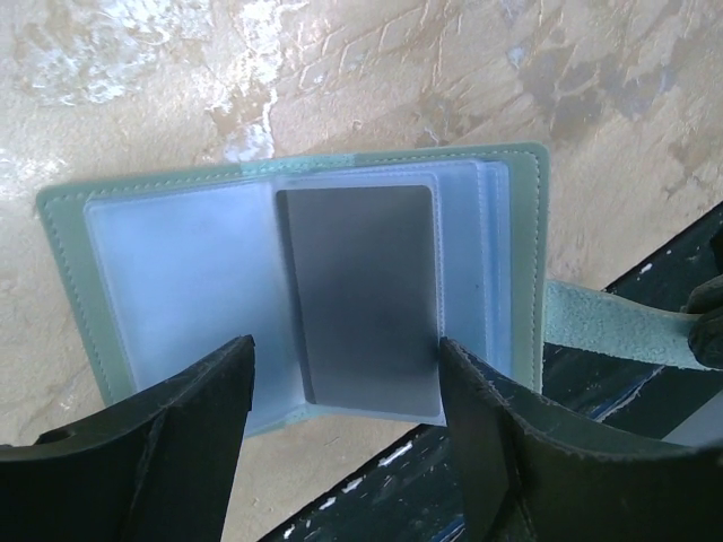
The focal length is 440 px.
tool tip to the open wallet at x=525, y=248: 0.066 metres
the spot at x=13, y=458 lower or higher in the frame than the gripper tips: lower
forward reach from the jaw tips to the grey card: 0.014 metres
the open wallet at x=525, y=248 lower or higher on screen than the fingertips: higher
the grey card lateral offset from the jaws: right: 0.006 metres
